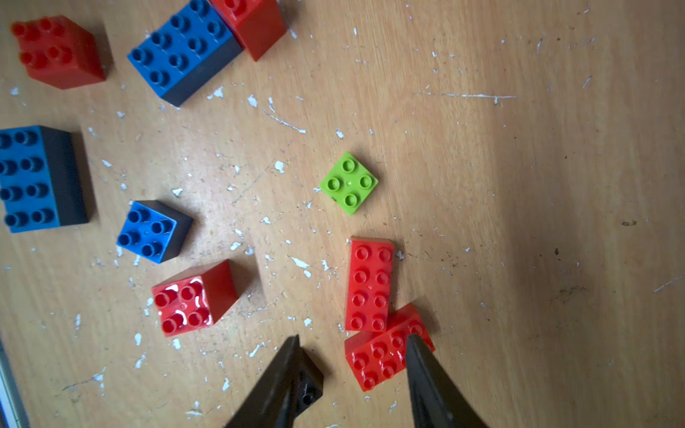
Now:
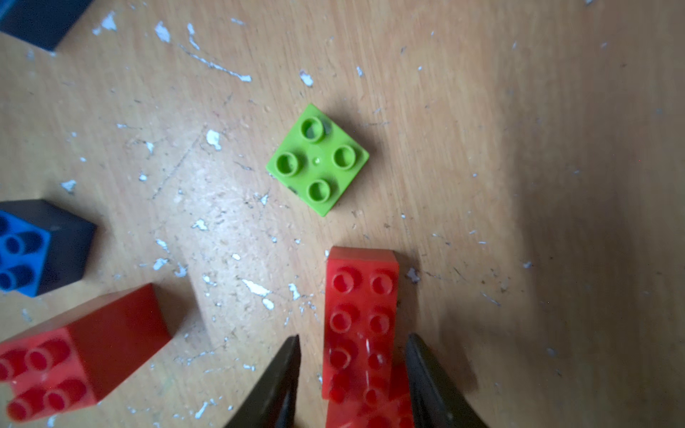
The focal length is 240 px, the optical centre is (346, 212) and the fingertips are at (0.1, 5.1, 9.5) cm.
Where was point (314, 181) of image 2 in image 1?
[348, 194]
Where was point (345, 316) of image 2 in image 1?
[362, 274]
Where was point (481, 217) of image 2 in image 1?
[440, 220]
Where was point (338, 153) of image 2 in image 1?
[362, 179]
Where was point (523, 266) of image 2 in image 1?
[465, 250]
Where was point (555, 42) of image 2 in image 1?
[479, 122]
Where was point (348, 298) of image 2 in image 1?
[364, 264]
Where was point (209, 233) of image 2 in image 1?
[271, 226]
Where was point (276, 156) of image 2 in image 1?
[327, 180]
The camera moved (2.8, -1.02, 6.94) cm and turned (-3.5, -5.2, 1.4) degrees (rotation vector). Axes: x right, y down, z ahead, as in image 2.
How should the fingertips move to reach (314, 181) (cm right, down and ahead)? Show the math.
Match in image 1: (348, 194)
Lens distortion: small
Without the rotation = (348, 194) rotated by (3.5, 5.2, -1.4) degrees = (369, 179)
Shift in x = 369 − 314 = 55 px
Pixels from centre = 369 − 346 = 23 px
Depth = (focal length × move right − pixels from centre × move ahead) ÷ shift = (240 × 2.8 − 23 × 6.94) ÷ 55 = (672 − 159.62) ÷ 55 = 512.38 ÷ 55 = 9.3 cm
Right of the camera = (x − centre x) × depth ÷ focal length = (314 − 346) × 9.3 ÷ 240 = -1.2 cm
Down from the camera = (y − centre y) × depth ÷ focal length = (181 − 212) × 9.3 ÷ 240 = -1.2 cm
Offset = (right, down, depth) − fingertips = (-1.2, -1.2, 9.3) − (0.1, 5.1, 9.5) = (-1.3, -6.3, -0.2) cm
If I closed now, would that point be between the fingertips? no
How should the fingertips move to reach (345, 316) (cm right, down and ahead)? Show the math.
Match in image 1: (362, 274)
Lens distortion: small
Without the rotation = (362, 274) rotated by (3.5, 5.2, -1.4) degrees = (385, 258)
Shift in y = 258 − 316 = -58 px
Pixels from centre = 258 − 212 = 46 px
Depth = (focal length × move down − pixels from centre × move ahead) ÷ shift = (240 × (-1.02) − 46 × 6.94) ÷ (-58) = (-244.8 − 319.24) ÷ (-58) = -564.04 ÷ (-58) = 9.7 cm
Right of the camera ≈ 0.0 cm
Down from the camera ≈ 3.9 cm
Offset = (right, down, depth) − fingertips = (0.0, 3.9, 9.7) − (0.1, 5.1, 9.5) = (-0.1, -1.2, 0.2) cm
If I closed now, would that point be between the fingertips? maybe
